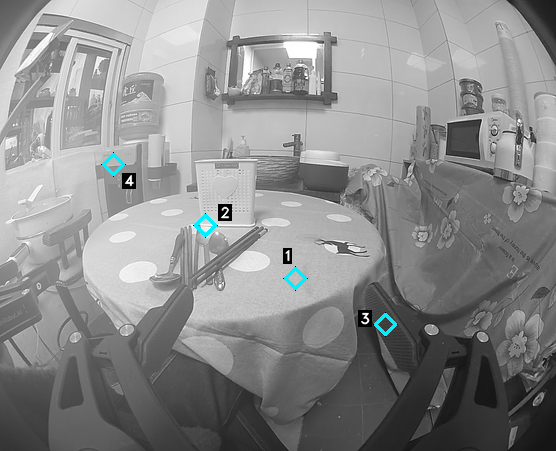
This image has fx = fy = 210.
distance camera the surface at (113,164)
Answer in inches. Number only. 33
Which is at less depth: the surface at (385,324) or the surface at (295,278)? surface at (385,324)
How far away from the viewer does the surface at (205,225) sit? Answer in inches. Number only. 19
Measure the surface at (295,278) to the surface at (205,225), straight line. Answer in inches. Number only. 11
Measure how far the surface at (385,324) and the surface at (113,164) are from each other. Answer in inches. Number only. 49
